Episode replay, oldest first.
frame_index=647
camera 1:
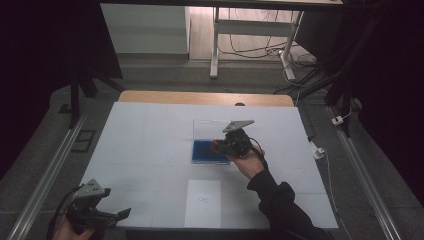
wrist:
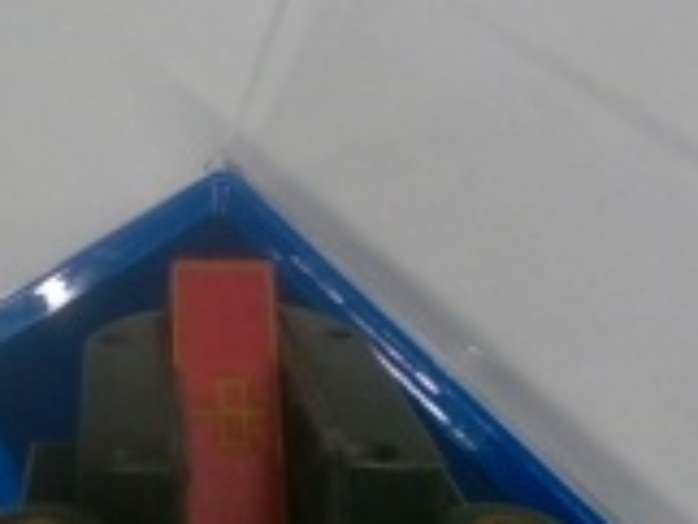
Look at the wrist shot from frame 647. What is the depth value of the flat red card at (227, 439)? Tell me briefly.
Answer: It's 90mm away.
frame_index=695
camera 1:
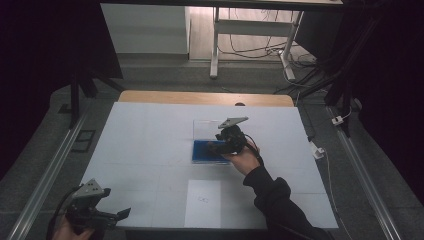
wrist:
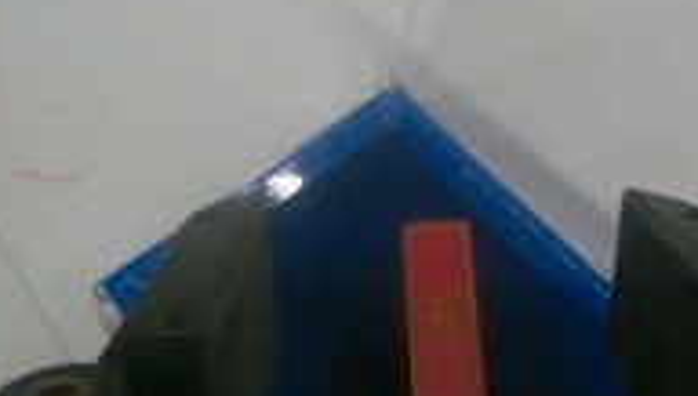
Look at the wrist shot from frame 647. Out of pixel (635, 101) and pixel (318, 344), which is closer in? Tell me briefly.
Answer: Pixel (318, 344) is the nearer one.
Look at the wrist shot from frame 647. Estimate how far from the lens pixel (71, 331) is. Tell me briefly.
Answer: The depth is 180mm.
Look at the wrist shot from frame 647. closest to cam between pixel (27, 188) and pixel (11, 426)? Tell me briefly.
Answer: Pixel (11, 426) is nearer.
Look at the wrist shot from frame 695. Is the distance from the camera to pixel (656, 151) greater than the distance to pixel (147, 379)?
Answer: yes
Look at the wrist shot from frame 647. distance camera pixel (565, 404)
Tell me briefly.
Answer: It's about 201mm away.
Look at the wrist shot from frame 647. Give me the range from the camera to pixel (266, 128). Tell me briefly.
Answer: Depth: 240mm.
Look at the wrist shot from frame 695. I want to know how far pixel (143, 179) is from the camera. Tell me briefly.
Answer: The camera is 206mm from pixel (143, 179).
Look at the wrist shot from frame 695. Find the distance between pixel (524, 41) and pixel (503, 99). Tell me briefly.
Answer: My estimate is 21mm.
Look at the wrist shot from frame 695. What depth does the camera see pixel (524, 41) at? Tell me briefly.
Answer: 217mm from the camera.
